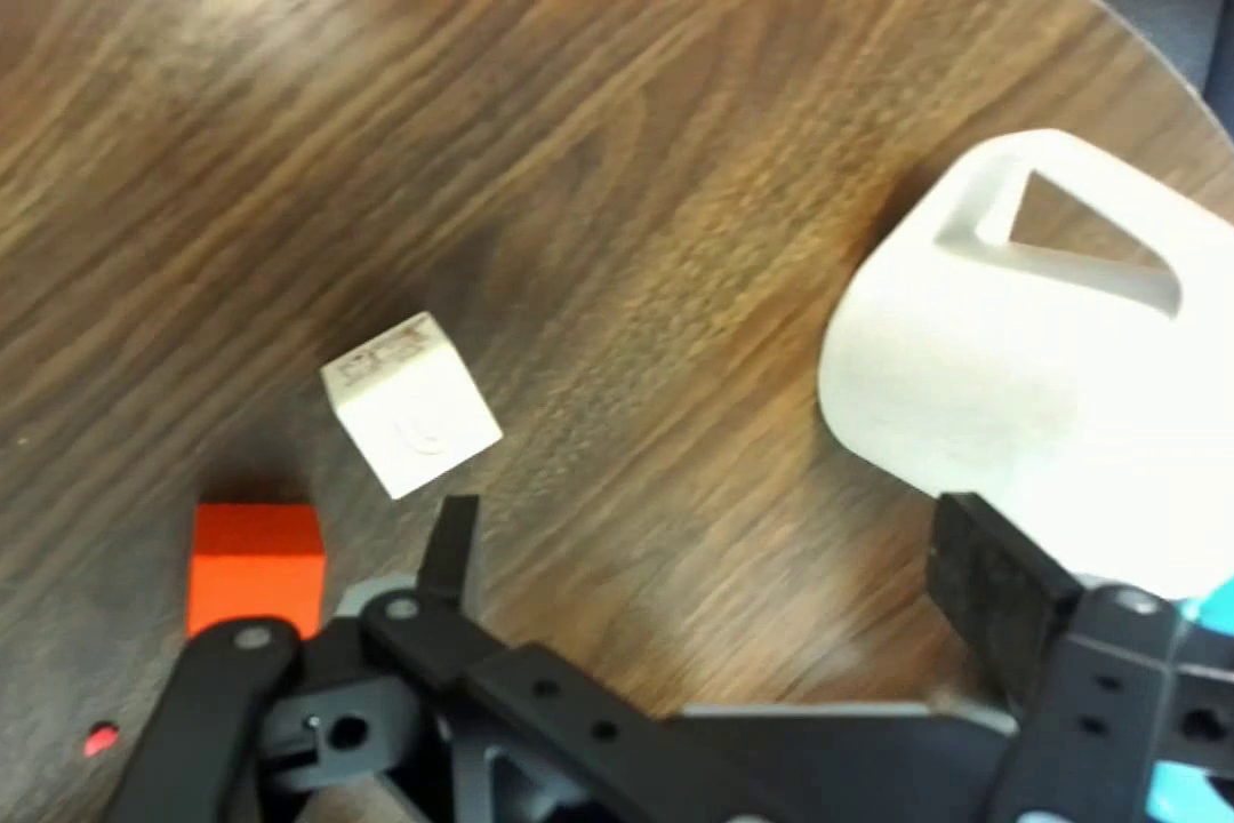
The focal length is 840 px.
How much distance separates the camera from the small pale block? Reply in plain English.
The small pale block appears at a camera distance of 7.7 inches.

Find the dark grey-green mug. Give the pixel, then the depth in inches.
I'd need a view that shows the dark grey-green mug, and this one doesn't.

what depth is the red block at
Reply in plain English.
The depth at the red block is 7.7 inches.

